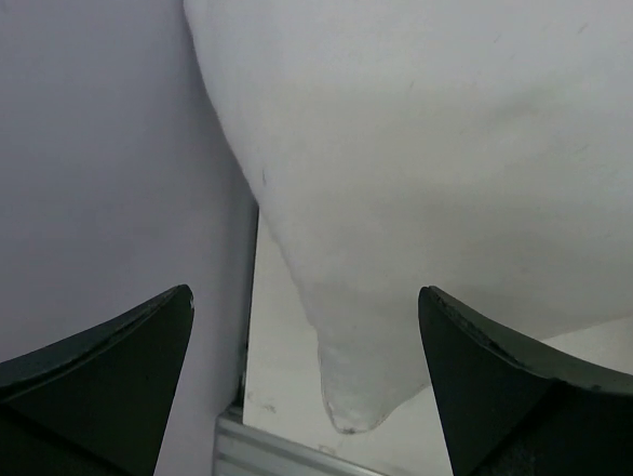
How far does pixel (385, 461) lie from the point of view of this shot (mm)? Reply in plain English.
I'd say 379 mm.
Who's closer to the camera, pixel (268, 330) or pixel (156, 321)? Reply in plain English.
Closer: pixel (156, 321)
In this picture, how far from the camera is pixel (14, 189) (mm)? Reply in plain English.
I'd say 233 mm.
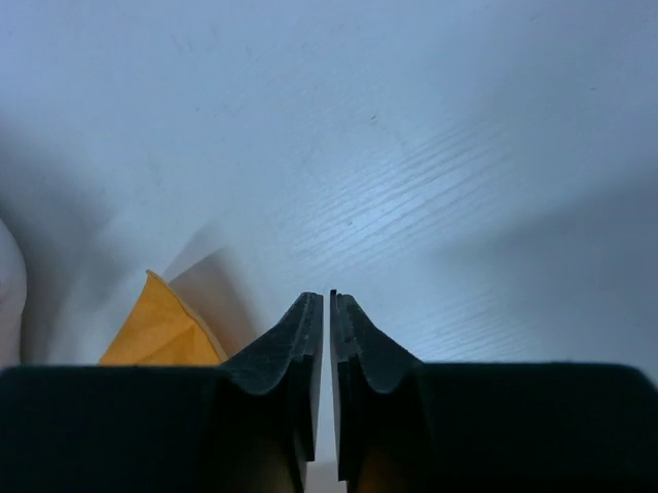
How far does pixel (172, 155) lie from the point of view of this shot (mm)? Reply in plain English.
I'd say 297 mm.
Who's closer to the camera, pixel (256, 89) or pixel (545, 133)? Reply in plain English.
Closer: pixel (545, 133)
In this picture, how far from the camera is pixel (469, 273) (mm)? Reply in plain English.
I'd say 214 mm.
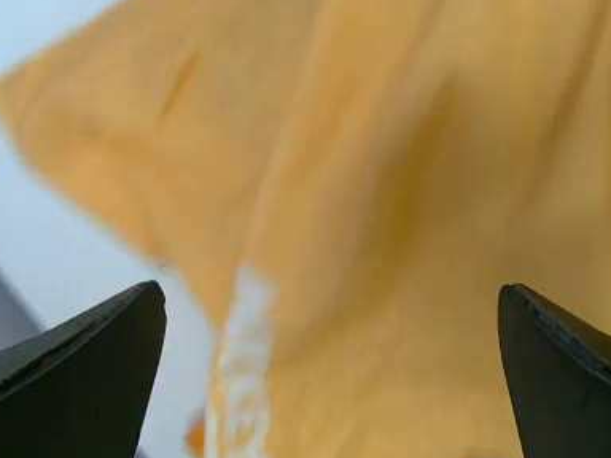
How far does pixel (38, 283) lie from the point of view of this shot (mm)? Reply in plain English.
I'd say 445 mm.
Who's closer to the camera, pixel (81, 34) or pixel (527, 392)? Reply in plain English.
Closer: pixel (527, 392)
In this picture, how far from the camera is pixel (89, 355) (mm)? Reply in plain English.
I'd say 113 mm.
